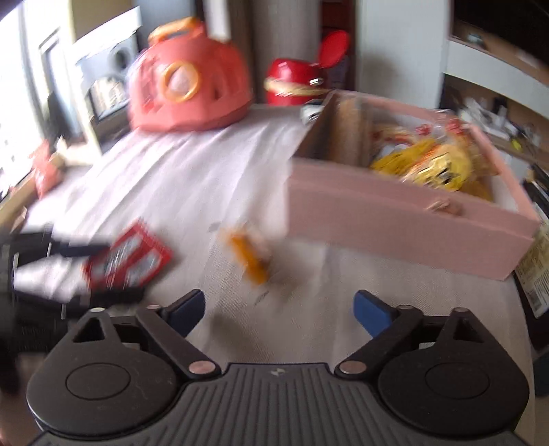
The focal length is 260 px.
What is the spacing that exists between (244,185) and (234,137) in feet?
0.389

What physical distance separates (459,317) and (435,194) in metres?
0.085

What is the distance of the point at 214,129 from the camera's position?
1.140ft

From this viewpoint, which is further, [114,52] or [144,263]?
[114,52]

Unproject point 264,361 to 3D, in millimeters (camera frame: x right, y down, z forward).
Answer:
(-8, 73, 131)

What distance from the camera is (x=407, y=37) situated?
33.22 inches

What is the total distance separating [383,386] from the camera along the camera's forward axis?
4.8 centimetres

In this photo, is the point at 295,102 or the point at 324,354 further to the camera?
the point at 295,102

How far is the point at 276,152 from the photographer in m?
0.293

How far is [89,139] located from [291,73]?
4.845 feet

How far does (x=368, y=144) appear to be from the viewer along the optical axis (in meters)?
0.215

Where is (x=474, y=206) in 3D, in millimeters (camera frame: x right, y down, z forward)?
(123, -17, 125)

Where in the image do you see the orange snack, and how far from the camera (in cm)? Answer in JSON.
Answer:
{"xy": [249, 259], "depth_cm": 15.9}

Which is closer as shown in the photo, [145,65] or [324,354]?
[324,354]

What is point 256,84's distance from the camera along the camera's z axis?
1095mm

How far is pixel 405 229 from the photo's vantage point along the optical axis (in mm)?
154

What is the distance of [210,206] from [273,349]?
14.4 centimetres

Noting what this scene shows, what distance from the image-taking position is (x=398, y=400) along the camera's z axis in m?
0.042
